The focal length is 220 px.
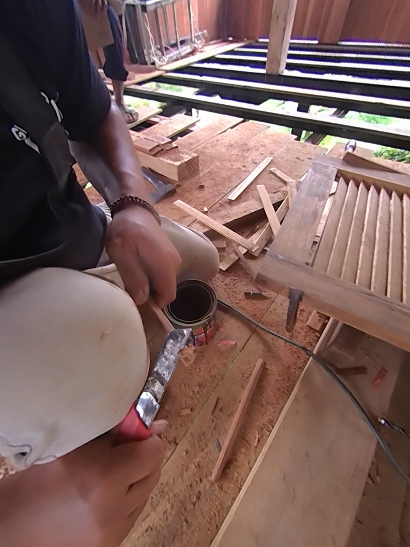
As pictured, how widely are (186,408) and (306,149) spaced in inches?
48.52

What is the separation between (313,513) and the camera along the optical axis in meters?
0.289

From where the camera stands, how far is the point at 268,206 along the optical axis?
76.3 centimetres

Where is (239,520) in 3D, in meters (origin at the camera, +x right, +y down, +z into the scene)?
(0.046, 0.328, 0.292)

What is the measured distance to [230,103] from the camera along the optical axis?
5.691 feet

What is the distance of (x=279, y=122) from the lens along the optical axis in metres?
1.535

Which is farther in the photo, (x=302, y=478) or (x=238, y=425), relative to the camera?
(x=238, y=425)

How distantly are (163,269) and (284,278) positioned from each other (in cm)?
24.6

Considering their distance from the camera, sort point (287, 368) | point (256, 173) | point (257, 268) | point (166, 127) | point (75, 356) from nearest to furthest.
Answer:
point (75, 356) → point (287, 368) → point (257, 268) → point (256, 173) → point (166, 127)

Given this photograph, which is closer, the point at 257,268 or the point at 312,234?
the point at 312,234

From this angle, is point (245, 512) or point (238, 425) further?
point (238, 425)

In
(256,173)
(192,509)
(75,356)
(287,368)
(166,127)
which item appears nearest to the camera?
(75,356)

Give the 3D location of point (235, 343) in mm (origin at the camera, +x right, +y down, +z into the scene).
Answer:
(72, 165, 518)

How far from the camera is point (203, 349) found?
20.47 inches

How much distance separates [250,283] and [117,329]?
1.642ft

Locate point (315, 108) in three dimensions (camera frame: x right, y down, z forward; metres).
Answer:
(1.032, -1.537, 2.048)

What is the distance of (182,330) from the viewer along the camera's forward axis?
0.624 ft

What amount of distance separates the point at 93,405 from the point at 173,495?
0.354 metres

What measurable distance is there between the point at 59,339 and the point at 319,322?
0.550m

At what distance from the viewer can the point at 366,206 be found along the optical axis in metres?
0.522

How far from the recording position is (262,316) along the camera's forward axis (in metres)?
0.562

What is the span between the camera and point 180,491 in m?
0.369

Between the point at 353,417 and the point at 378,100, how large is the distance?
2.127 m
